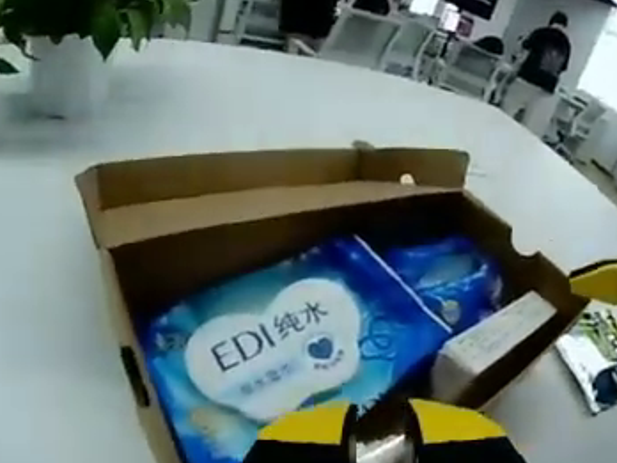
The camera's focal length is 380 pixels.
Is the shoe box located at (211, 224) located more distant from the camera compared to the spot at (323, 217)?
No.
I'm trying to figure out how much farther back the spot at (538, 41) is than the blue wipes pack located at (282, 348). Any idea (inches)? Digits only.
98.5
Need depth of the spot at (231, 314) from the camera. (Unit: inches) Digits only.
8.8
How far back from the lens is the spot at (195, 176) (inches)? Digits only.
13.7
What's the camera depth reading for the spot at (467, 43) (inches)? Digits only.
108.2
